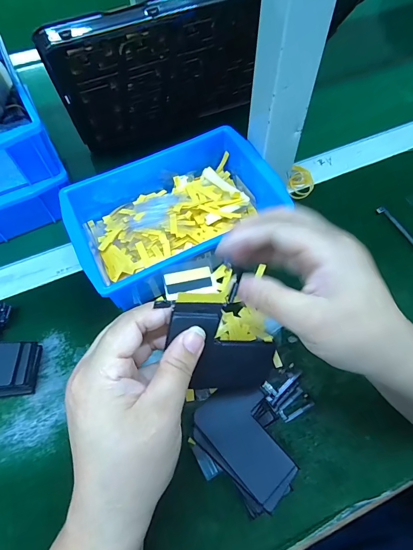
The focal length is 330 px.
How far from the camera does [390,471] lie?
0.848 feet

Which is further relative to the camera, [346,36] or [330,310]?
[346,36]

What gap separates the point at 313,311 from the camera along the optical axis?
17.5cm

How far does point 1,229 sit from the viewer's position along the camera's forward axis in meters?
0.367

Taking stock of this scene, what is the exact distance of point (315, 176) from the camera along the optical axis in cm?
42.2

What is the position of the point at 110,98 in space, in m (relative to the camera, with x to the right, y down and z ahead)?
(-0.099, -0.182, 0.339)

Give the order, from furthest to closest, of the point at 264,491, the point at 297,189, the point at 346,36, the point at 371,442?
1. the point at 346,36
2. the point at 297,189
3. the point at 371,442
4. the point at 264,491

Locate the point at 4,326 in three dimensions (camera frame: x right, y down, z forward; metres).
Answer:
(-0.195, 0.050, 0.318)

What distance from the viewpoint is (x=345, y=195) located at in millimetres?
404

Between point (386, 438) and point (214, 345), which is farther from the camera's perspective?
point (386, 438)

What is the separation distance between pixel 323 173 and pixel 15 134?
344mm

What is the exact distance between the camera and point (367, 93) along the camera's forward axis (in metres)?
1.760

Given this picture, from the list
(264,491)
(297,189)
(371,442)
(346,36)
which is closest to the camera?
(264,491)

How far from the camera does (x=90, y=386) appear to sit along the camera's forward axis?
0.164 meters

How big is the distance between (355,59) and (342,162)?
1665 millimetres

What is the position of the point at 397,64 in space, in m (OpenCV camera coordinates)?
(0.898, -0.989, 1.550)

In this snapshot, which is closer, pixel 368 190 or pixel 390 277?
pixel 390 277

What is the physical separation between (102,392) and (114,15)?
0.245 m

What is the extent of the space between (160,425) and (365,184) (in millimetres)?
382

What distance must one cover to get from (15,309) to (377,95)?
203.3 cm

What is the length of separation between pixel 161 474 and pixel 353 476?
0.175 m

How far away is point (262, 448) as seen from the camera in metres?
0.242

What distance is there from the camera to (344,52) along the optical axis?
1.663 meters
